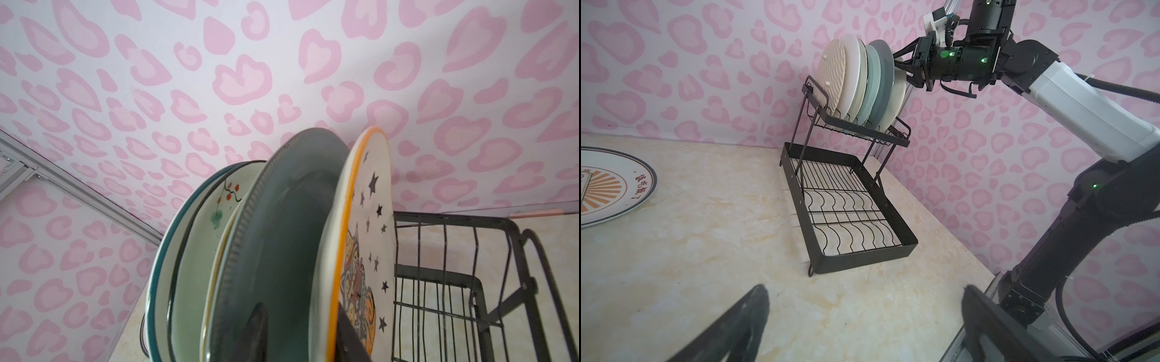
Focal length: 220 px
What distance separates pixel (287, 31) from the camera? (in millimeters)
around 291 mm
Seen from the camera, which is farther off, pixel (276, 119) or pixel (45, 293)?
pixel (45, 293)
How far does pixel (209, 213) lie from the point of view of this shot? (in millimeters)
around 158 mm
